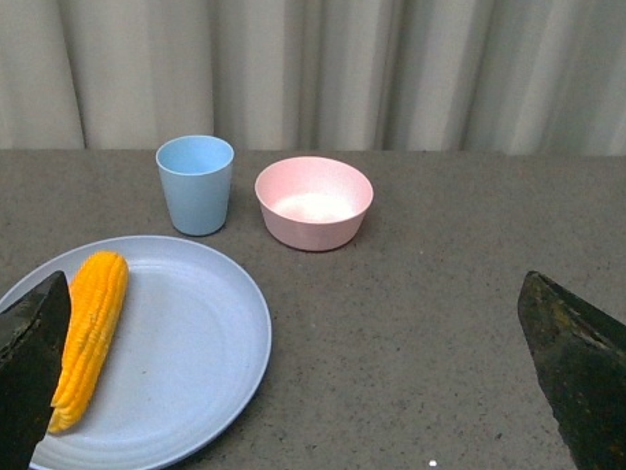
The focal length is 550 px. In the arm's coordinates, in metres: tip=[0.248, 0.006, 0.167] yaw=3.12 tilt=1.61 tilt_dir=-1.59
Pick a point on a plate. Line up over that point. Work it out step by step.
Plate: at (188, 358)
Where the gripper would land: below the picture
Offset right in the picture ≈ -0.056 m
Offset up in the picture ≈ 0.224 m
Picture right, in the arm's axes = (cos(yaw), sin(yaw)) = (cos(3.12), sin(3.12)) = (-1.000, 0.022)
Picture up, in the arm's axes = (-sin(yaw), cos(yaw)) = (-0.022, -1.000)
Move = offset right × picture right + offset up × picture up = -0.056 × (-1.000, 0.022) + 0.224 × (-0.022, -1.000) = (0.051, -0.225) m
New position = tip + move = (0.248, 0.006) + (0.051, -0.225) = (0.299, -0.219) m
Distance to move = √(0.051² + (-0.225)²) = 0.231 m
Lined up to begin with (within 0.02 m)? 0.231 ≥ 0.02, so no
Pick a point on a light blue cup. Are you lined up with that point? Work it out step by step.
Light blue cup: at (185, 180)
Where the gripper would land: below the picture
Offset right in the picture ≈ -0.065 m
Offset up in the picture ≈ 0.367 m
Picture right, in the arm's axes = (cos(yaw), sin(yaw)) = (cos(3.12), sin(3.12)) = (-1.000, 0.022)
Picture up, in the arm's axes = (-sin(yaw), cos(yaw)) = (-0.022, -1.000)
Move = offset right × picture right + offset up × picture up = -0.065 × (-1.000, 0.022) + 0.367 × (-0.022, -1.000) = (0.057, -0.368) m
New position = tip + move = (0.248, 0.006) + (0.057, -0.368) = (0.305, -0.362) m
Distance to move = √(0.057² + (-0.368)²) = 0.372 m
Lined up (within 0.02 m)? 0.372 ≥ 0.02, so no
